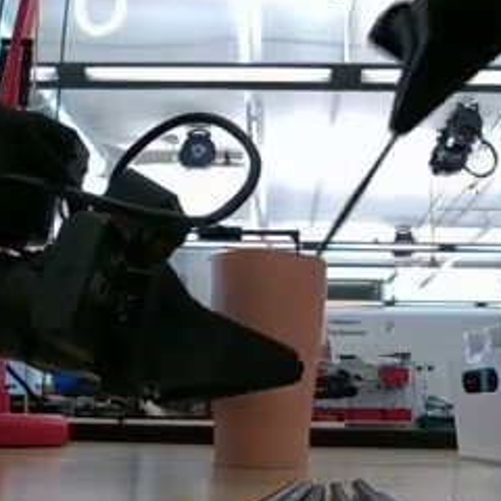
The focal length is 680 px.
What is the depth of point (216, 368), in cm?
32.0
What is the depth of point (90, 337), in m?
0.333
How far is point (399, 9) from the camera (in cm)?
46.5
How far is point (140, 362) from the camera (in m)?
0.309
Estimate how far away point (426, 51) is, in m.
0.397
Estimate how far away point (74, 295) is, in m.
0.265
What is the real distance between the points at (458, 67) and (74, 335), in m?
0.283
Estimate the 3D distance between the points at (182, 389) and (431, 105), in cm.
22.5
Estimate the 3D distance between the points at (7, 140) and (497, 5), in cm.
27.9
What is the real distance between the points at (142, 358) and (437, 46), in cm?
25.5
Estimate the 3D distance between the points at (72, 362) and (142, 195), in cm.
10.7
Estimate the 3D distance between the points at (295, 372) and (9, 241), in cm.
17.5
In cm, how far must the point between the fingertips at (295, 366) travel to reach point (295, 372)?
1.1
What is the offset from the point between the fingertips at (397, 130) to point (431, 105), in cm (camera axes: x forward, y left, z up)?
-0.9, -1.8, 1.2
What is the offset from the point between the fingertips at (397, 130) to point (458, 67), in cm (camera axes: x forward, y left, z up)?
-1.5, -3.3, 3.2
